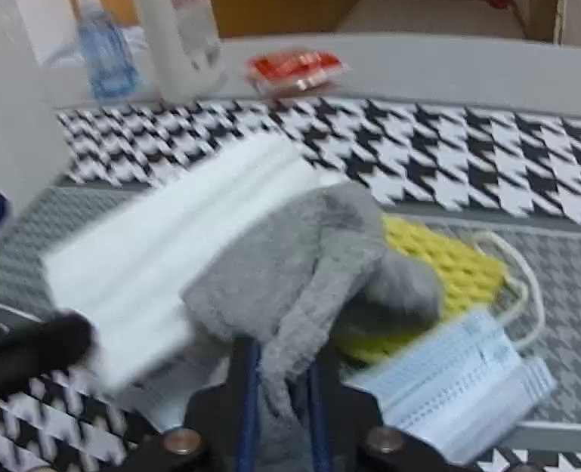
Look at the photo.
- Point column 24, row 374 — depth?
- 10.5 cm
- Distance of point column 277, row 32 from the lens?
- 192.1 cm
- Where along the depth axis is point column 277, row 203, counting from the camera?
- 18.1 cm
